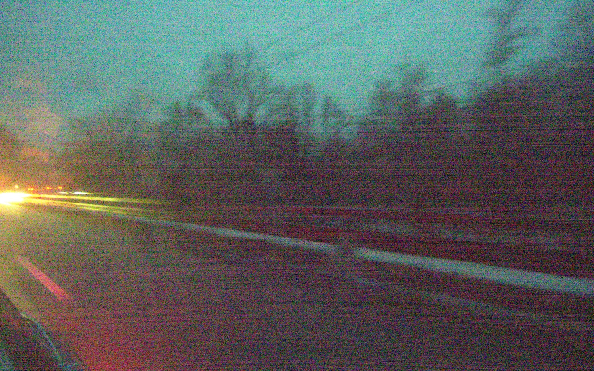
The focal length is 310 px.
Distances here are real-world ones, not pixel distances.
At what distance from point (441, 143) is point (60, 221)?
40.5 metres

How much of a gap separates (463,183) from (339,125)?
33.7 meters

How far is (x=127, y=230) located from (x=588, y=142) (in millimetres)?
31123

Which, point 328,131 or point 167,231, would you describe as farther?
point 328,131

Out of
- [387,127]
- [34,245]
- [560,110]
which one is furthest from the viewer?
[387,127]

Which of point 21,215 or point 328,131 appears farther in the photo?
point 328,131

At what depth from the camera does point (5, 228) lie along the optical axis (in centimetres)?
1275

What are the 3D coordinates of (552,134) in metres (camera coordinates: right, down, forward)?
(24.41, -4.60, 28.99)

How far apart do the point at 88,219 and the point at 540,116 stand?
124 feet

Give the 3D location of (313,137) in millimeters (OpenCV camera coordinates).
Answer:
(3036, -6668, 45131)

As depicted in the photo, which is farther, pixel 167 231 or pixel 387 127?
pixel 387 127

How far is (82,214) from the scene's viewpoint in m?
18.5

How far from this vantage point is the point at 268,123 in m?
42.7

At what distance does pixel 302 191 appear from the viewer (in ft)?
152

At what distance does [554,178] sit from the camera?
83.4 feet

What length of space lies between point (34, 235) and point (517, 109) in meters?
31.3

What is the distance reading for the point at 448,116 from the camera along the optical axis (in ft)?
145

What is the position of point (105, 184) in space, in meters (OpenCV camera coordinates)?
(-42.02, -0.10, 69.29)

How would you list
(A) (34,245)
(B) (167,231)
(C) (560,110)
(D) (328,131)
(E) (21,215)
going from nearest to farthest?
(A) (34,245) < (B) (167,231) < (E) (21,215) < (C) (560,110) < (D) (328,131)

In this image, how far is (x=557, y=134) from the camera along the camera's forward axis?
89.5 ft

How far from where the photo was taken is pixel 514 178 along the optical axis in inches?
1004

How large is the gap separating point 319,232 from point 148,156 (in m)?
32.4

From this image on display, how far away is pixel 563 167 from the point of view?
2957cm
